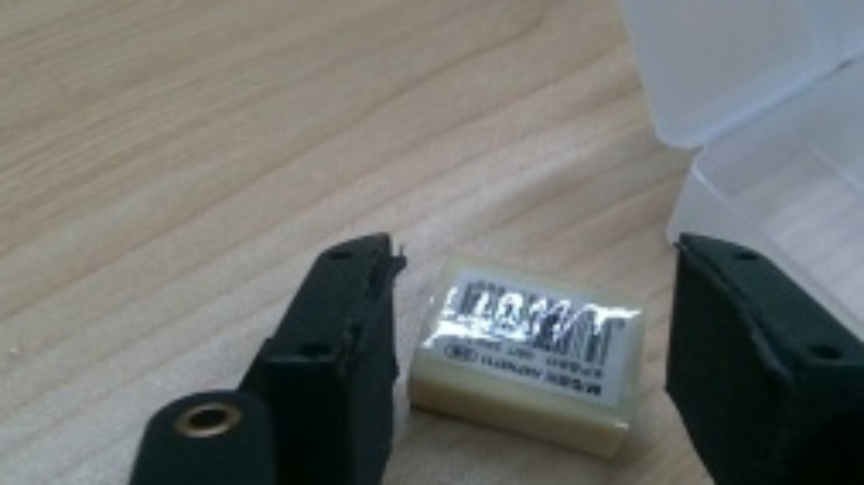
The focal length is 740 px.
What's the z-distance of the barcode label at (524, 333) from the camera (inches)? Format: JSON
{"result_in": 4.3}
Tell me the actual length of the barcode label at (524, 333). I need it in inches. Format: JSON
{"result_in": 1.1}
